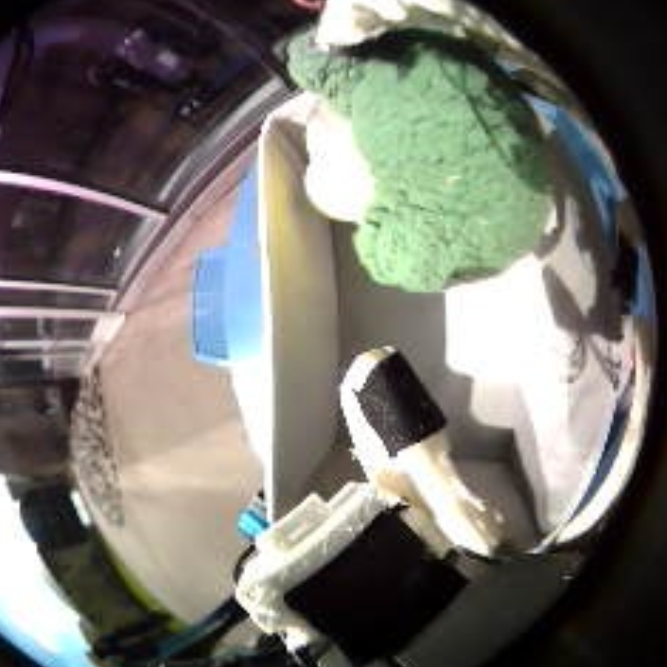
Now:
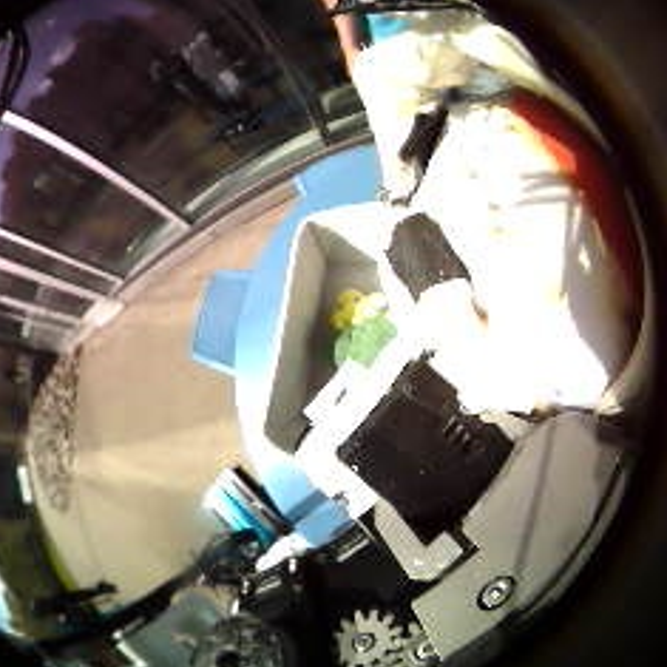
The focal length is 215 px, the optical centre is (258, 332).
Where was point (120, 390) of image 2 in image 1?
[143, 400]
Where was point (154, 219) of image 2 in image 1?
[131, 221]
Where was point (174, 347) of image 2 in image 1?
[183, 347]
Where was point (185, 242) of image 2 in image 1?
[167, 234]
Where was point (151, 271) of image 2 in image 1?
[142, 273]
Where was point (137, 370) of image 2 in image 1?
[154, 377]
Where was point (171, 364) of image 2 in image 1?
[184, 365]
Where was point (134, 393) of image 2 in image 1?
[156, 401]
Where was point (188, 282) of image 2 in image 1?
[181, 275]
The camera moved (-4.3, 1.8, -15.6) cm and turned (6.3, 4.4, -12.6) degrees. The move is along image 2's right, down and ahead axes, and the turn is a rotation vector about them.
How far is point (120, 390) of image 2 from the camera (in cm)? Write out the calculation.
In image 1: (143, 400)
Lens distortion: too large to triangulate
Estimated depth ≈ 213.4 cm
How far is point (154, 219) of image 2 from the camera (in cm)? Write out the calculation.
In image 1: (131, 221)
Lens distortion: too large to triangulate
Estimated depth ≈ 168.7 cm
